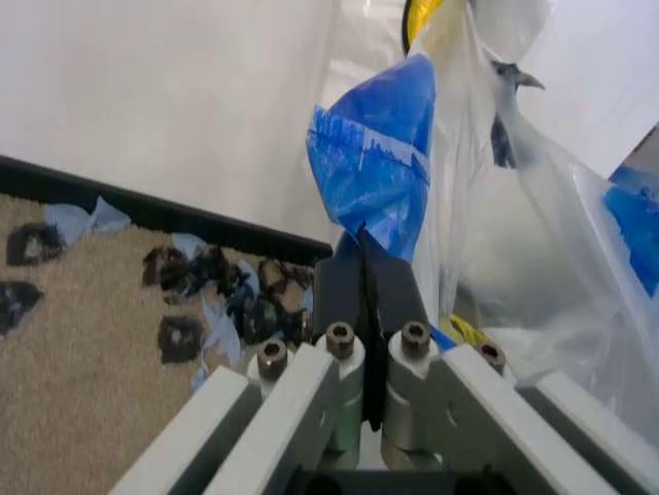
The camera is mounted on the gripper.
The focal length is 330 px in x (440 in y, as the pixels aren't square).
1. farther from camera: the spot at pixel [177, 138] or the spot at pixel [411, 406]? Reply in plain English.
Probably the spot at pixel [177, 138].
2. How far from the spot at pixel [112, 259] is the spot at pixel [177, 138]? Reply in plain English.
It comes to 6.2 in.
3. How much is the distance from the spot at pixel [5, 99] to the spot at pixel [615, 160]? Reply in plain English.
Around 37.8 in, point to point.
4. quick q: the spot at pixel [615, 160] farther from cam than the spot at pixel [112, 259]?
yes
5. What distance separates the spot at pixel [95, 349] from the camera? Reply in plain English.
It's 15.8 in away.
